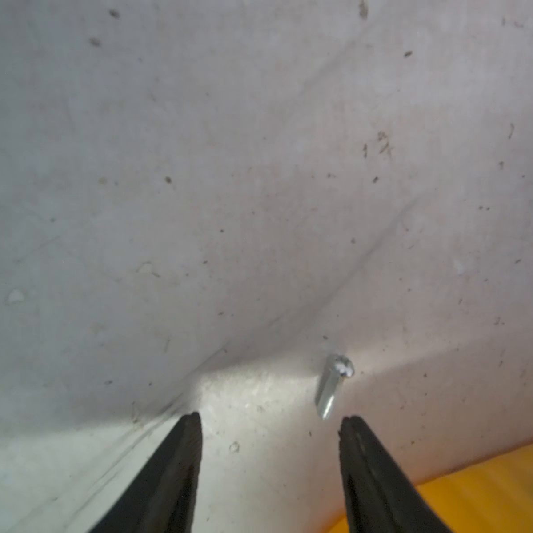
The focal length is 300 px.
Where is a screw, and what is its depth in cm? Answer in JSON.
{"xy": [337, 367], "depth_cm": 10.8}
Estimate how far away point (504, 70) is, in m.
0.094
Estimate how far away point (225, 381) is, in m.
0.102
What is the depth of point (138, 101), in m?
0.075
